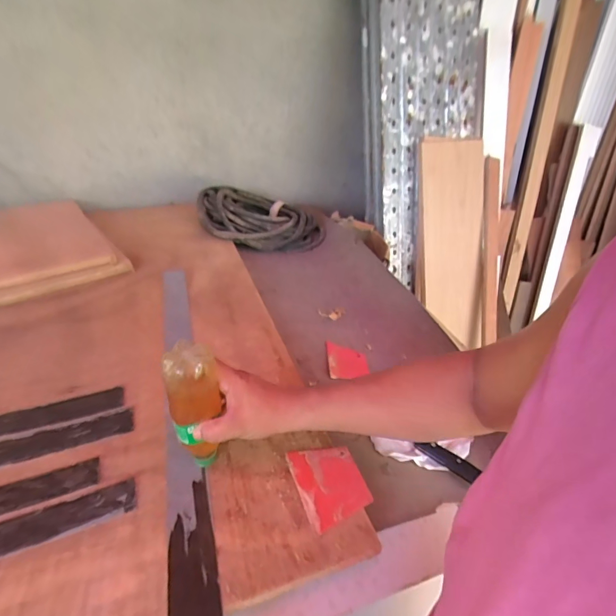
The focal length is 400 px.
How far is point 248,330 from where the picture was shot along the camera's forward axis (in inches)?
29.55

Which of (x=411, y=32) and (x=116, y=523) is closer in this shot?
(x=116, y=523)

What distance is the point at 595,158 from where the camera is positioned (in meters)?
1.55

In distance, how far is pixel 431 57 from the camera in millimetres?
1054

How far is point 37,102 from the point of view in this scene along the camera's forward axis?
1.08 m

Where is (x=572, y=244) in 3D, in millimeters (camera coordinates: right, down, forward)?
(1156, -279, 1738)

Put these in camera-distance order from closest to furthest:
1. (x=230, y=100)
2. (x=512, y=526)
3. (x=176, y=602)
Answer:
(x=512, y=526) < (x=176, y=602) < (x=230, y=100)

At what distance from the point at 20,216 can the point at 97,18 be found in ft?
1.82

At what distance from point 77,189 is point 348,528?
124.2 cm

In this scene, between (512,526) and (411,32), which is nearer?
(512,526)

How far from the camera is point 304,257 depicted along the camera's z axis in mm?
1134

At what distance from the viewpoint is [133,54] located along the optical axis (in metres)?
1.09

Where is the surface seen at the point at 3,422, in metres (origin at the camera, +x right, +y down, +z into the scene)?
(-0.434, 0.164, 0.569)

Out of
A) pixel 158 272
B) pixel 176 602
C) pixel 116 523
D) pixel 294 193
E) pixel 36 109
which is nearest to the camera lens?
pixel 176 602

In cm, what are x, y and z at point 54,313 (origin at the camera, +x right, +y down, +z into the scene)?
(-50.0, 1.1, 78.6)

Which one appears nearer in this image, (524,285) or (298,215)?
(298,215)

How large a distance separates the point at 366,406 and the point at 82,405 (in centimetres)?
42.9

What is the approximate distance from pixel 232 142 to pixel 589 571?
139.5 centimetres

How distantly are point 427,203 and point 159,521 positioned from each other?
1.11m

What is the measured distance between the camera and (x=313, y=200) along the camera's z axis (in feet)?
5.19

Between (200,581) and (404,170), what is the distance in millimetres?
1138

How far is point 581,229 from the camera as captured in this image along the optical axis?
173.8 cm

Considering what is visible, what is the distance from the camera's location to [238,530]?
45.1 centimetres
